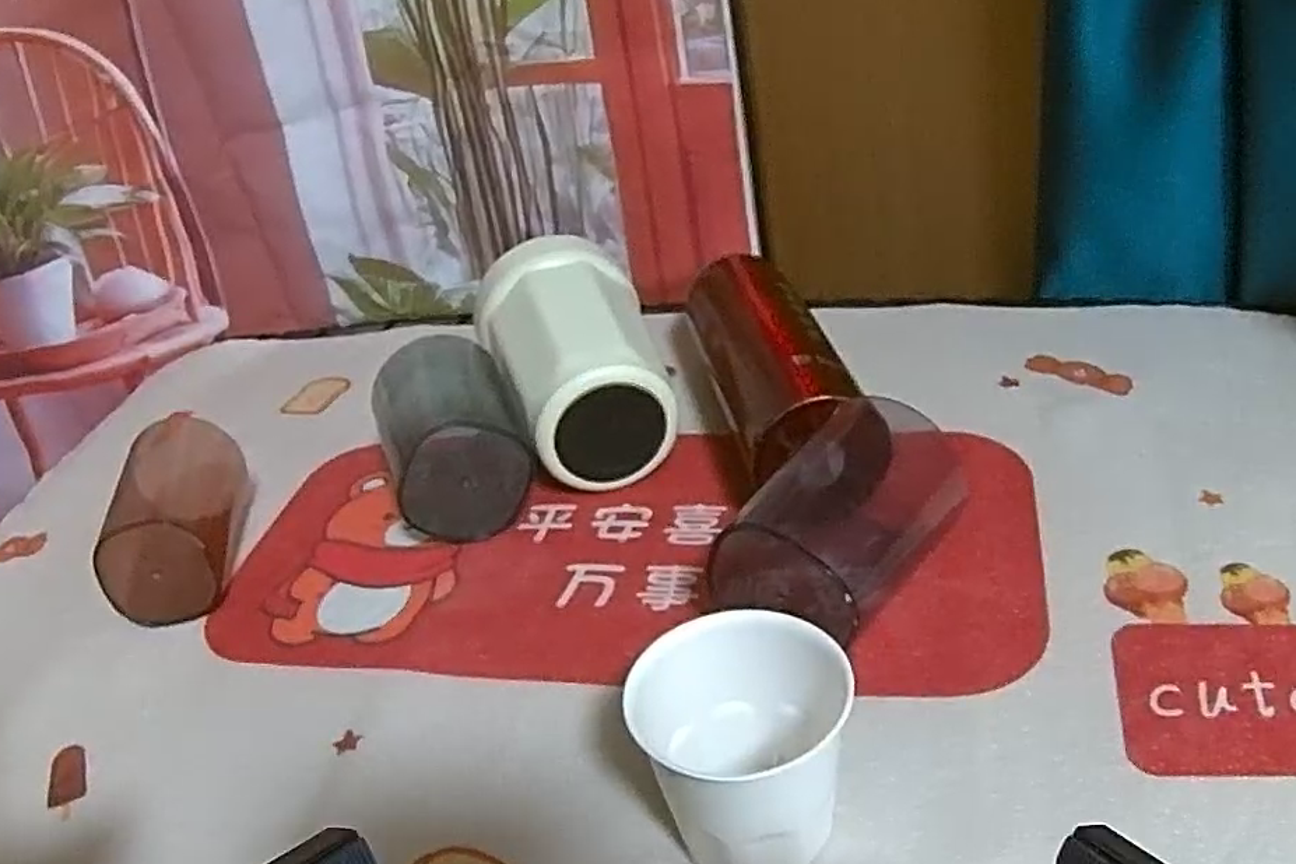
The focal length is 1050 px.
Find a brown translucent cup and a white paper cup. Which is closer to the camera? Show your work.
Brown translucent cup: at (171, 536), depth ≈ 42.3 cm
White paper cup: at (737, 706), depth ≈ 32.0 cm
Depths: 32.0 < 42.3
Closer: white paper cup
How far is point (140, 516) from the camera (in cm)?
42.0
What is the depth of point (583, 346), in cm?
46.0
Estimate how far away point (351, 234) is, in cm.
82.2
